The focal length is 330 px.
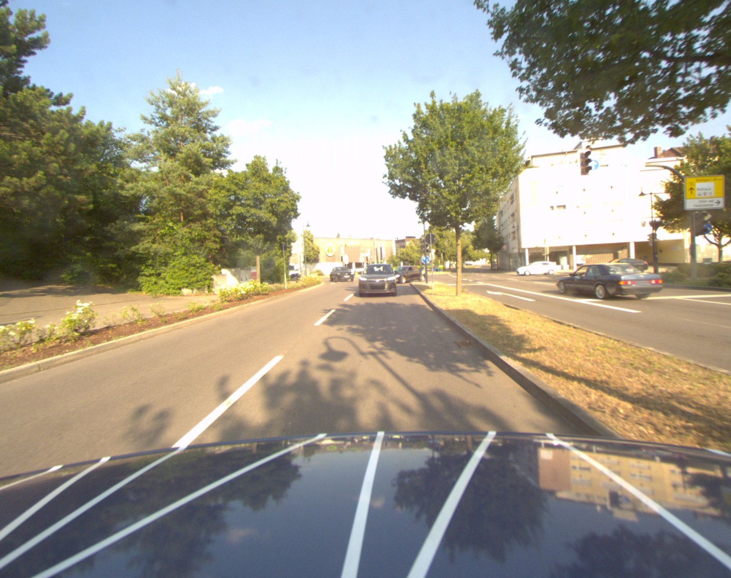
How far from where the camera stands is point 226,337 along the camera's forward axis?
8266 mm

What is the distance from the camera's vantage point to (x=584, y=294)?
12894 millimetres

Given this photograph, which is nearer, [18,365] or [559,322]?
[18,365]

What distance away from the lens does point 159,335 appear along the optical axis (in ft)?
27.4

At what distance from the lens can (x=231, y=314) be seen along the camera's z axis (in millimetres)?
11896

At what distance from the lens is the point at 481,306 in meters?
11.4

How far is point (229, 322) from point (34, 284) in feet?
53.4

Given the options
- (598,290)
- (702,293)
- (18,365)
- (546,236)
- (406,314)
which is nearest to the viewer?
(18,365)

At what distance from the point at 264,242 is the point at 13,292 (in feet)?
37.3

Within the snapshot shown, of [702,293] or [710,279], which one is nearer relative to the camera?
[702,293]

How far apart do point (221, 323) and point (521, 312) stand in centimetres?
951

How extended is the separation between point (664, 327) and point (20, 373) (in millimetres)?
12701

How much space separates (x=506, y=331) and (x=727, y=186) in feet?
63.3

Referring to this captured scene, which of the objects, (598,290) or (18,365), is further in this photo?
(598,290)

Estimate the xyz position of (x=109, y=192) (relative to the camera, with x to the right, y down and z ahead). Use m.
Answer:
(-14.23, -5.40, 18.78)

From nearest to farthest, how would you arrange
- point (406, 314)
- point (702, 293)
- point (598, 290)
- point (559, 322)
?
point (559, 322), point (406, 314), point (598, 290), point (702, 293)

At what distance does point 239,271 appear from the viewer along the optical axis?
809 inches

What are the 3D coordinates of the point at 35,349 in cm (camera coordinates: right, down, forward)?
(-622, 112, 665)

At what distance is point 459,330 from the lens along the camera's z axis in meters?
7.46

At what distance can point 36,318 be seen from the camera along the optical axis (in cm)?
1131

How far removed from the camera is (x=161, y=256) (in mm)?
16649

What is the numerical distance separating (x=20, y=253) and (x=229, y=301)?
14717 mm

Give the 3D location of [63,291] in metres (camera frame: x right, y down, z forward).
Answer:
(-15.00, 0.08, 17.26)
